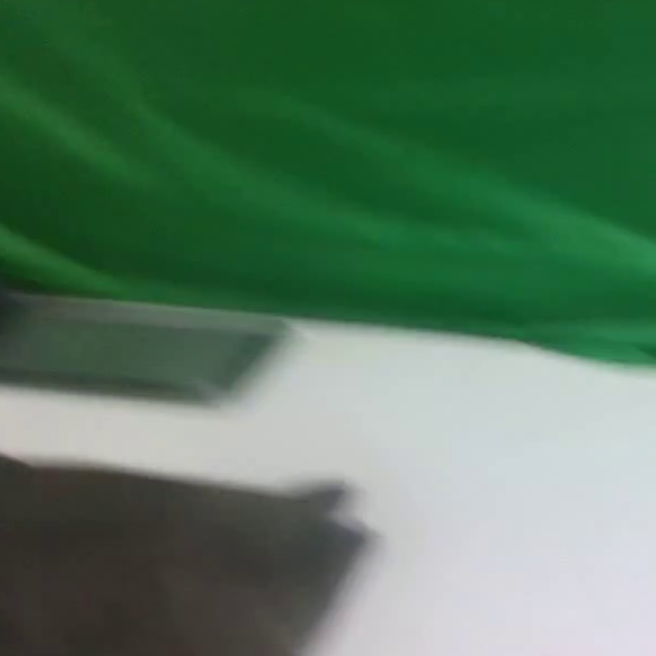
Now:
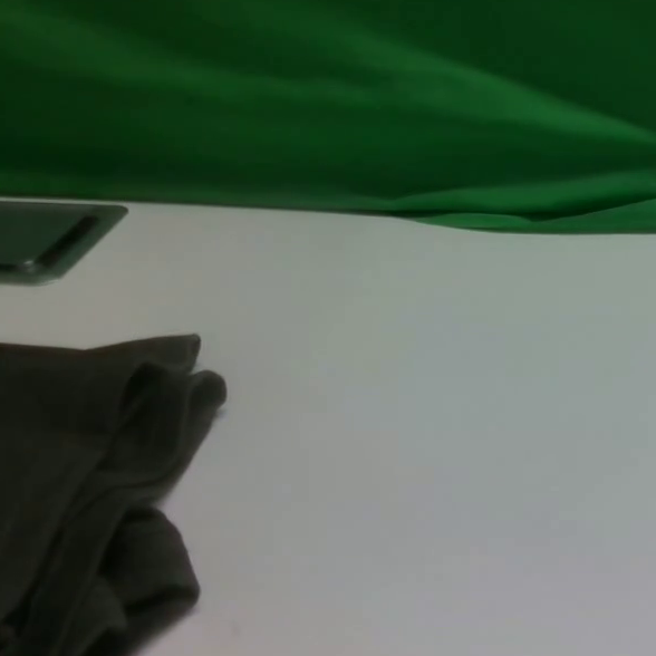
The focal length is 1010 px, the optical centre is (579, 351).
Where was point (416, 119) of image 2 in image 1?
[553, 261]
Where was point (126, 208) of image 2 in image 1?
[295, 325]
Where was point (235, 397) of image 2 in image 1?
[385, 540]
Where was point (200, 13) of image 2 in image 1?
[369, 164]
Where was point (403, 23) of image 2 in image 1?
[547, 179]
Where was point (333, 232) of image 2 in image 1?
[473, 360]
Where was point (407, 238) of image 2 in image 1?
[539, 370]
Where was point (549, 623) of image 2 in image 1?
out of view
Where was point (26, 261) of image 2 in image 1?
[212, 383]
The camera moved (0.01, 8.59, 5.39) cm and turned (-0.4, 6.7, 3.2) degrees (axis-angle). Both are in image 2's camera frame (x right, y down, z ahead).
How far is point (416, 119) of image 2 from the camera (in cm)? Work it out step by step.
In image 1: (553, 261)
Lens distortion: small
With the camera's turn undone = (553, 261) rotated by (0.4, -6.7, -3.2) degrees = (429, 258)
Parallax in y = 258 - 119 = 139 px
Pixels from centre = 258 - 351 = -93 px
Depth = (focal length · move down - pixels from centre · move ahead) / parallax = (1010 · 8.59 - (-93) · 5.39) / 139 = (8675.9 - (-501.27)) / 139 = 9177.17 / 139 = 66.0 cm
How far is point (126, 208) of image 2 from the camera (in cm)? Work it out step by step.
In image 1: (295, 325)
Lens distortion: small
With the camera's turn undone = (295, 325) rotated by (0.4, -6.7, -3.2) degrees = (161, 337)
Parallax in y = 337 - 208 = 129 px
Pixels from centre = 337 - 351 = -14 px
Depth = (focal length · move down - pixels from centre · move ahead) / parallax = (1010 · 8.59 - (-14) · 5.39) / 129 = (8675.9 - (-75.46)) / 129 = 8751.36 / 129 = 67.8 cm
